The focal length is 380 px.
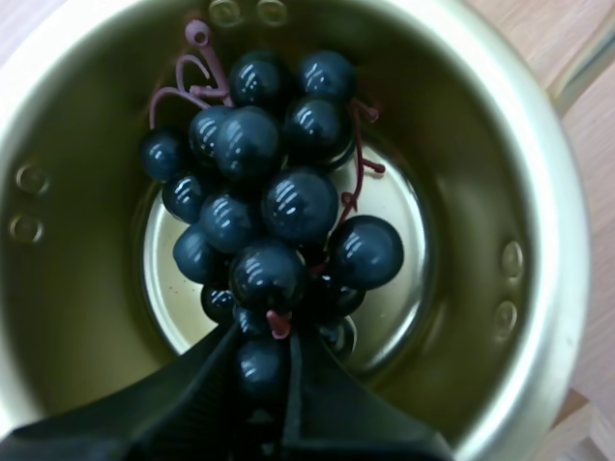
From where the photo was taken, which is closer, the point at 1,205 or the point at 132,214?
the point at 1,205

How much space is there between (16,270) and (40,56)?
0.216 ft

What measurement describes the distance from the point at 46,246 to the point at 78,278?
17 millimetres

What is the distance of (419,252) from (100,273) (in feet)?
0.41

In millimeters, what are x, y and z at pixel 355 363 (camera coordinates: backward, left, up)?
(-149, -19, -54)

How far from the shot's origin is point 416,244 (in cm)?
14.9

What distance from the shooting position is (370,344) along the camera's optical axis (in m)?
0.15

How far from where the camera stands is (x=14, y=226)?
0.389 feet

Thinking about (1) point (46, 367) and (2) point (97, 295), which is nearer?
(1) point (46, 367)

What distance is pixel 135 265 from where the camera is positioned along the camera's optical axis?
162 mm

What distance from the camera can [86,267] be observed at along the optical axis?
5.61 inches

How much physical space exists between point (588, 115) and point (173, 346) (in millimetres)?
191

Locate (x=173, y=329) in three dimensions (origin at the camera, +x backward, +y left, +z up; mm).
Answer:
(-159, 57, -42)

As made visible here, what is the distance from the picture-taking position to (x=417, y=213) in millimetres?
148

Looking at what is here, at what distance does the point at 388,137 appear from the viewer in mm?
146

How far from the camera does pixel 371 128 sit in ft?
0.48
